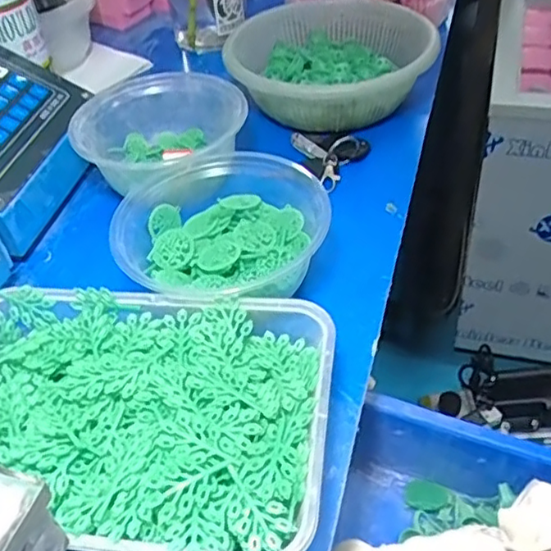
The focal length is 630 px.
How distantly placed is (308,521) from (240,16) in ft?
1.895

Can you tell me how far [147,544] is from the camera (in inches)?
10.35

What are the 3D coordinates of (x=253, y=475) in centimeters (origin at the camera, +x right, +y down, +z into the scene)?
(-1.0, 9.0, 28.2)

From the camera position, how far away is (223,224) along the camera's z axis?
1.400 ft

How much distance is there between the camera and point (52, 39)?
0.655 m

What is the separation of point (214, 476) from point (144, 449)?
35 millimetres

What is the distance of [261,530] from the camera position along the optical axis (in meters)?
0.269

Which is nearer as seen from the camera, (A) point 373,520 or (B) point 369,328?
(B) point 369,328

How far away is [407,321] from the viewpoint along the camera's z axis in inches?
51.61

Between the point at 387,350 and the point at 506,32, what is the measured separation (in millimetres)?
628

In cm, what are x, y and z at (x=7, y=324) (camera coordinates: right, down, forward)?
(-16.0, 2.9, 37.6)

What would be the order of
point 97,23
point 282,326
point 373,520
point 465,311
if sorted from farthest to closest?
1. point 465,311
2. point 97,23
3. point 373,520
4. point 282,326

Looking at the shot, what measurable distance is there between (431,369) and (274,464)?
1.050 metres

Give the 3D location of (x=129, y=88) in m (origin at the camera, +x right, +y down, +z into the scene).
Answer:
(-0.122, -0.157, 0.530)

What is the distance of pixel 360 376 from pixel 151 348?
124 mm

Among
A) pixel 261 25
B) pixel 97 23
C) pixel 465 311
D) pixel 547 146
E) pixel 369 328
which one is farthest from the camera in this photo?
pixel 465 311

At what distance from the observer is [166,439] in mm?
293

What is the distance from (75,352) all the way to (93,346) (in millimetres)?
12

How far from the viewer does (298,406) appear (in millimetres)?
306

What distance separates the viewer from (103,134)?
1.718 feet

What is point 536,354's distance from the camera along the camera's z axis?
117.7 centimetres

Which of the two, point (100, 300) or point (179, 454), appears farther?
point (100, 300)

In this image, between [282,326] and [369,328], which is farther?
[369,328]
